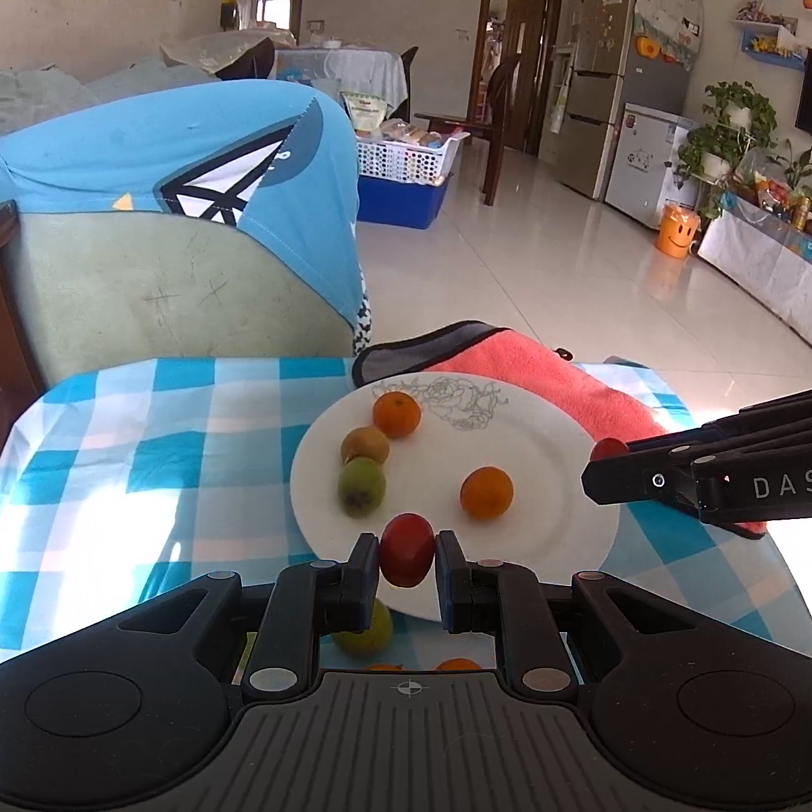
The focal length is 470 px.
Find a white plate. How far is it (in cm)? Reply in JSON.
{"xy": [478, 421], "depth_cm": 33.6}
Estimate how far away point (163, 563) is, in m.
0.231
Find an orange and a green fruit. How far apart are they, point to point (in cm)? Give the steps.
Orange: at (485, 497), depth ~ 25.7 cm
Green fruit: at (363, 483), depth ~ 25.6 cm
Difference in the image plane ~ 6.8 cm
Depth difference = 25.7 - 25.6 = 0.1 cm
Total distance = sqrt(difference in the image plane**2 + depth difference**2) = sqrt(6.8**2 + 0.1**2) = 6.8 cm
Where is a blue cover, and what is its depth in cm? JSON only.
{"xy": [262, 159], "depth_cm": 28.4}
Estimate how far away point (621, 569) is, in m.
0.255
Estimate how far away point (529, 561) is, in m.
0.246
